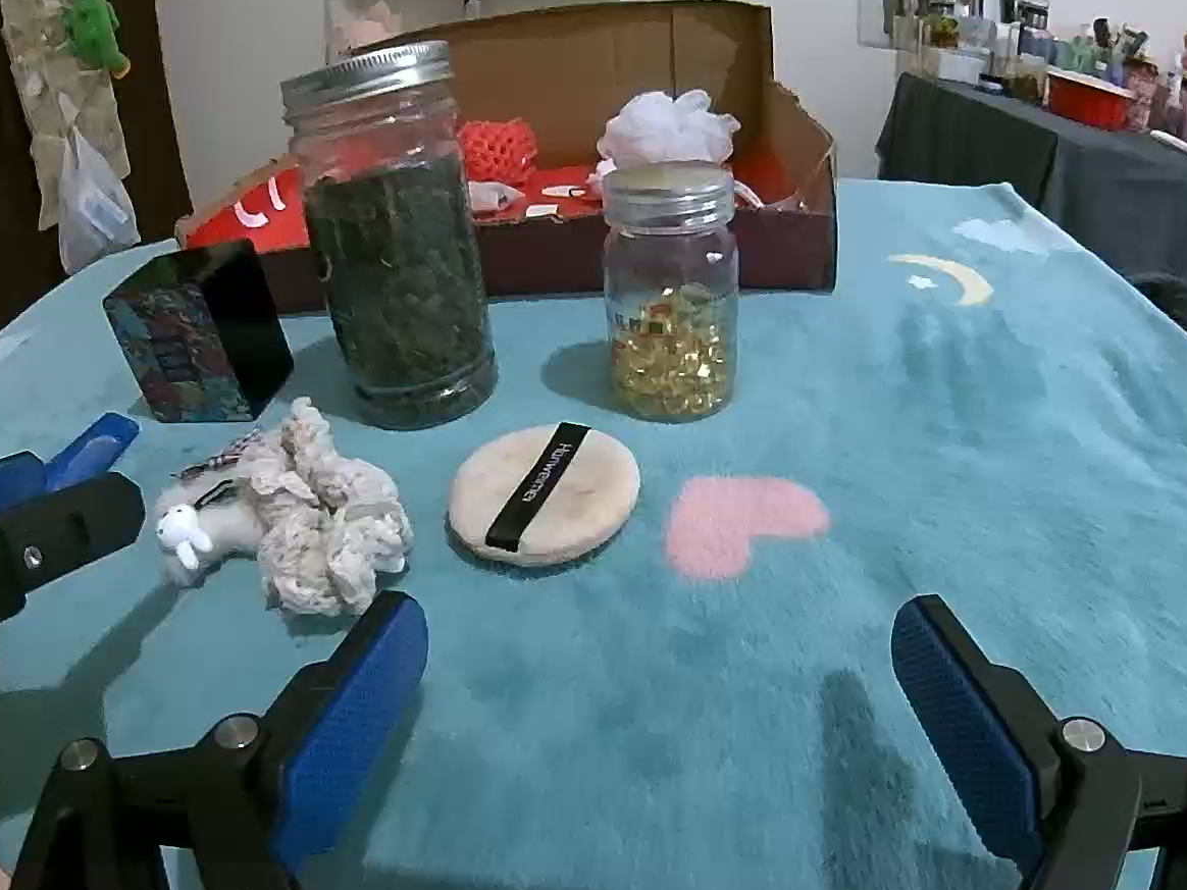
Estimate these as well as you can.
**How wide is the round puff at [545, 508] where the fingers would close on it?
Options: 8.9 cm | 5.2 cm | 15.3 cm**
5.2 cm

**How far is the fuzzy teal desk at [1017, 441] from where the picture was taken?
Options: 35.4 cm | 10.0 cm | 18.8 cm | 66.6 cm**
18.8 cm

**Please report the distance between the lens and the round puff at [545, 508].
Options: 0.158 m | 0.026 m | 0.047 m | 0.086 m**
0.158 m

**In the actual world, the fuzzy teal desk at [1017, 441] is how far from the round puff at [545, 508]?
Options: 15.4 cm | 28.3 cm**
15.4 cm

